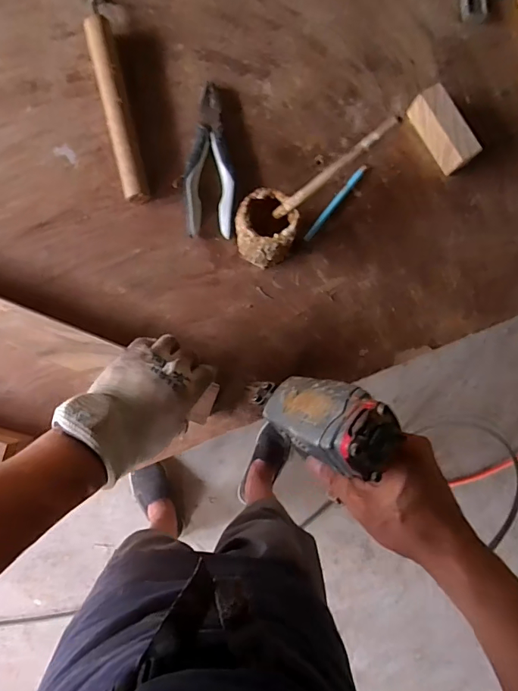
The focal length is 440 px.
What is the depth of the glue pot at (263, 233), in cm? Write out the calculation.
Edge pixels: (264, 187), (264, 269)
Physical size parallel to the image plane ~ 9.6 cm
Size in pixels = 269 - 187 = 82 px
Depth = focal length * physical size / size in pixels = 440 * 9.6 / 82 = 51.5 cm
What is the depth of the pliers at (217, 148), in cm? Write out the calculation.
Edge pixels: (208, 83), (229, 239)
Physical size parallel to the image plane ~ 20.1 cm
Size in pixels = sqrt((229 - 208)**2 + (239 - 83)**2) = 157 px
Depth = focal length * physical size / size in pixels = 440 * 20.1 / 157 = 56.3 cm
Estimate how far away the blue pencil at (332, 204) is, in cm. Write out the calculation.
Edge pixels: (366, 165), (304, 241)
Physical size parallel to the image plane ~ 12.8 cm
Size in pixels = sqrt((366 - 304)**2 + (241 - 165)**2) = 98 px
Depth = focal length * physical size / size in pixels = 440 * 12.8 / 98 = 57.5 cm
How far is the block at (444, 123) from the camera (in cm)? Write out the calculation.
Edge pixels: (419, 94), (465, 164)
Physical size parallel to the image plane ~ 10.9 cm
Size in pixels = sqrt((465 - 419)**2 + (164 - 94)**2) = 84 px
Depth = focal length * physical size / size in pixels = 440 * 10.9 / 84 = 57.1 cm
